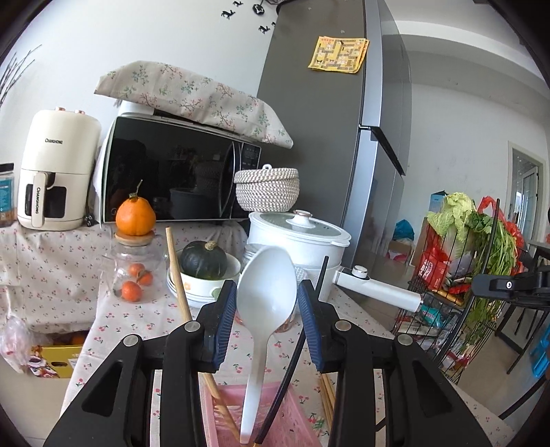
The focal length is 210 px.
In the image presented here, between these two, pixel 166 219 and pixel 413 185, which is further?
pixel 413 185

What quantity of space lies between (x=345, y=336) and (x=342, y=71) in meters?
0.87

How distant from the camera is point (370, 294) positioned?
40.0 centimetres

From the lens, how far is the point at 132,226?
0.32 meters

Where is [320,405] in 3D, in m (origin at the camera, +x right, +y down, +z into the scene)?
(0.071, 0.239, 0.212)

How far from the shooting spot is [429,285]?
415mm

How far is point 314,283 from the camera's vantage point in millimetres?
405

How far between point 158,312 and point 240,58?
110.5 cm

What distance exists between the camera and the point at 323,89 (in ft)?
2.18

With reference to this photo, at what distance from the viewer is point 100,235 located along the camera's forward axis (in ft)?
1.32

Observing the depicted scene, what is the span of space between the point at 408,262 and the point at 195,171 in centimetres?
266.7

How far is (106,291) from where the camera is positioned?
1.087 ft

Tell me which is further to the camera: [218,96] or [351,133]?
[351,133]

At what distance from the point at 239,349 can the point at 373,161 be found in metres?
0.63

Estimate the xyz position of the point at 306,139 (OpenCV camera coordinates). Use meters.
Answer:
(0.143, -0.354, 0.739)

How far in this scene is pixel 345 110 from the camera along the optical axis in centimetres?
62.0

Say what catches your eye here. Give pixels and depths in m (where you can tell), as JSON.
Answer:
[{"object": "air fryer", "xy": [55, 172]}, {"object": "white plastic spoon", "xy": [266, 292], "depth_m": 0.136}, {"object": "pink basket", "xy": [292, 420]}, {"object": "microwave", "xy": [171, 175], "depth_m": 0.474}, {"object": "green squash", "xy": [204, 264], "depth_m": 0.389}, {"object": "wire rack", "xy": [457, 326]}]

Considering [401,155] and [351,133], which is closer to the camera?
[351,133]
